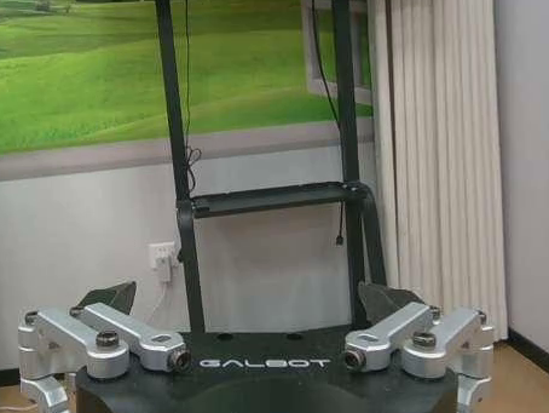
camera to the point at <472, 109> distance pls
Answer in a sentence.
The camera is separated from the point at <472, 109> by 1.48 m.

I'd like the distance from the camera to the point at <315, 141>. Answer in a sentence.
The point at <315, 141> has a depth from the camera of 1.57 m.

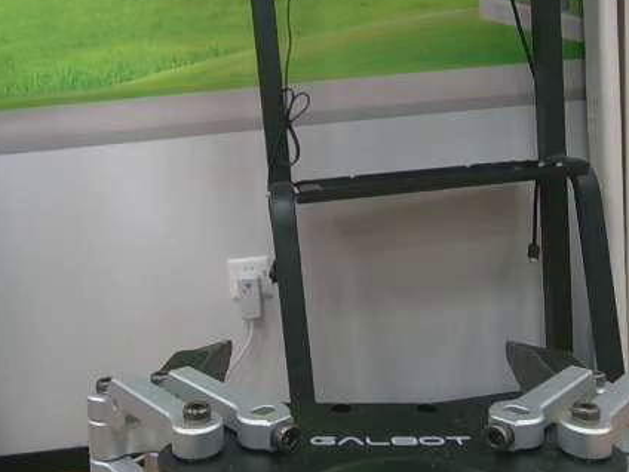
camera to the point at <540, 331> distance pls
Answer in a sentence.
The camera is separated from the point at <540, 331> by 1.26 m.

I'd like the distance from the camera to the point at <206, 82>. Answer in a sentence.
The point at <206, 82> has a depth from the camera of 1.16 m.

